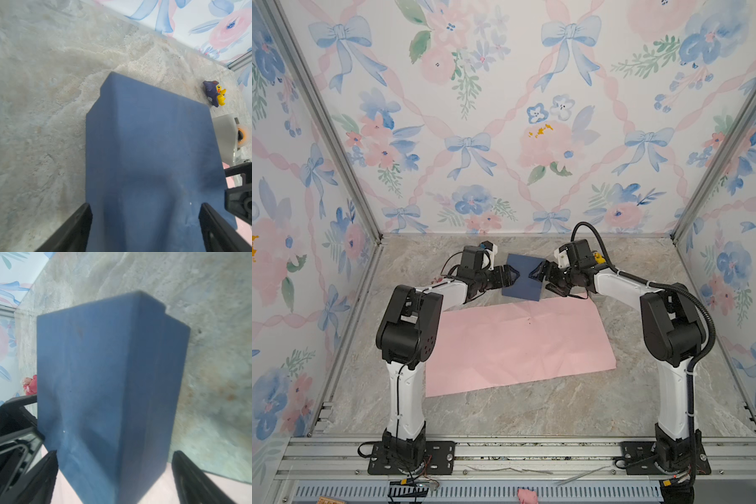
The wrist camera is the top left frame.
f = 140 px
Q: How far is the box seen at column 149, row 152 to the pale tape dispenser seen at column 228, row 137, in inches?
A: 10.4
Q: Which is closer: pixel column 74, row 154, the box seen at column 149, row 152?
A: box seen at column 149, row 152
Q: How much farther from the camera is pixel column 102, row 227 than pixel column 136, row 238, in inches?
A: 0.8
